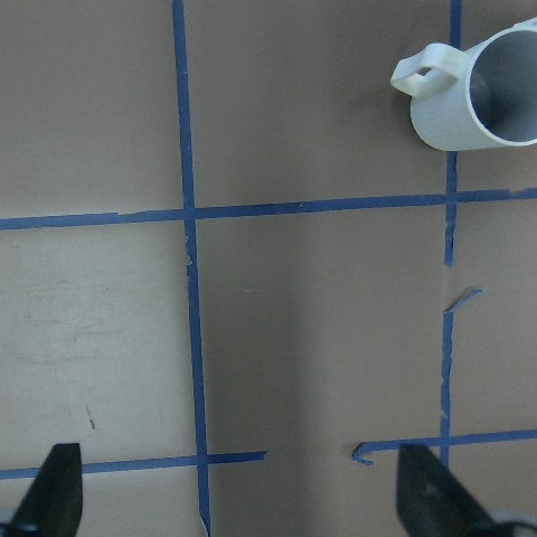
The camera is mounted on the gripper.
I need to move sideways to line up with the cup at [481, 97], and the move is 24 centimetres to the right.
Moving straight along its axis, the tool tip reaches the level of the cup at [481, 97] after 32 centimetres.
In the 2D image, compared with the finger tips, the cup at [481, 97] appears higher.
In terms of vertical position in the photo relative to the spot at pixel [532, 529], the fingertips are further up.
